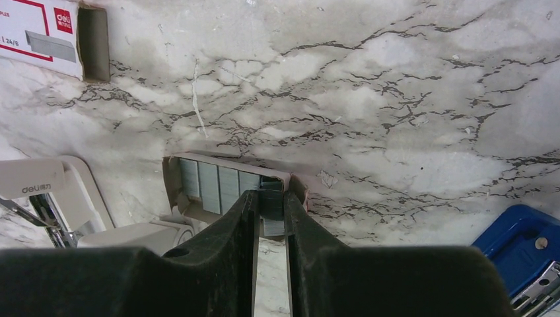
Q: Measured from the camera, is the small open cardboard tray located at [173, 179] farther than point [234, 30]? Answer in JSON.
A: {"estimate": true}
Q: Range to point [465, 203] in centimeters? Answer in JSON.
A: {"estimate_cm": 15.0}
Q: what depth is point [326, 214] at
Report lengths in centimeters. Answer in JSON.
A: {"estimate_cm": 17.0}
Q: What depth does the camera see point [96, 177] at in centimeters? Answer in JSON.
A: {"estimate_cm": 19.6}
Q: what is distance between the small open cardboard tray located at [173, 179] and point [326, 214]
Report lengths in centimeters. Answer in JSON.
A: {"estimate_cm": 9.4}
Q: Point [83, 148] and point [234, 30]: distance in centimeters? Answer in JSON.
A: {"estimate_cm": 13.1}
Q: Estimate the camera's range to point [83, 148]. Report lengths in centimeters. Answer in JSON.
A: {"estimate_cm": 18.8}
Q: Any idea how far point [96, 177] is from point [375, 177] in centimeters? Answer in JSON.
A: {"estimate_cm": 18.3}
